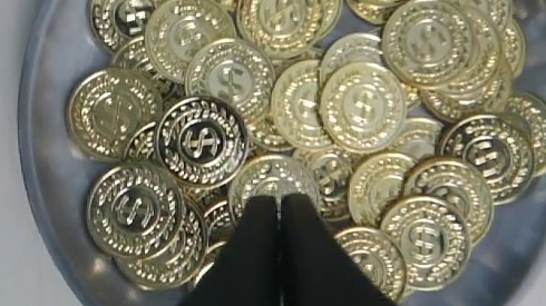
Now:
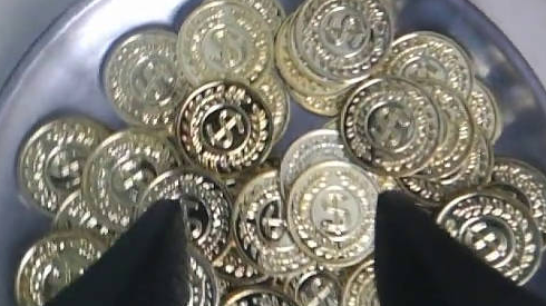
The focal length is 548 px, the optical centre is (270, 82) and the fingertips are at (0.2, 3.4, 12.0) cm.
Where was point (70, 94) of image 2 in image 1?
out of view
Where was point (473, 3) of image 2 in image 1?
out of view
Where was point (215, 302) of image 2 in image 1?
[242, 159]
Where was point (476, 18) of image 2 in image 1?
out of view
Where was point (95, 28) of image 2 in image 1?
out of view
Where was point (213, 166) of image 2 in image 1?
[264, 44]
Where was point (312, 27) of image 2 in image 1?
out of view
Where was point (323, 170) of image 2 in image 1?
[361, 69]
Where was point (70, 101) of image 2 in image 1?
out of view
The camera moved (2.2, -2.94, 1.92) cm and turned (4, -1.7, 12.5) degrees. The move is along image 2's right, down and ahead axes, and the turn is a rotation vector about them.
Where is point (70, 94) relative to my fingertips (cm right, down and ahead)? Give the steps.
In image 1: out of view, so can't triangulate
Estimated depth ≈ 19.5 cm
Right of the camera = (x − centre x) × depth / focal length = (70 − 270) × 19.5 / 548 = -7.1 cm
Down from the camera = (y − centre y) × depth / focal length = (94 − 82) × 19.5 / 548 = 0.4 cm
From the fingertips = (right, down, depth) − fingertips = (-7.1, 0.4, 19.5) − (0.2, 3.4, 12.0) = (-7.3, -3.0, 7.5) cm
Between the fingers? no
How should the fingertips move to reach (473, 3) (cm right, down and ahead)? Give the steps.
In image 1: out of view, so can't triangulate
Estimated depth ≈ 19.4 cm
Right of the camera = (x − centre x) × depth / focal length = (473 − 270) × 19.4 / 548 = 7.2 cm
Down from the camera = (y − centre y) × depth / focal length = (3 − 82) × 19.4 / 548 = -2.8 cm
From the fingertips = (right, down, depth) − fingertips = (7.2, -2.8, 19.4) − (0.2, 3.4, 12.0) = (7.0, -6.2, 7.4) cm
Between the fingers? no
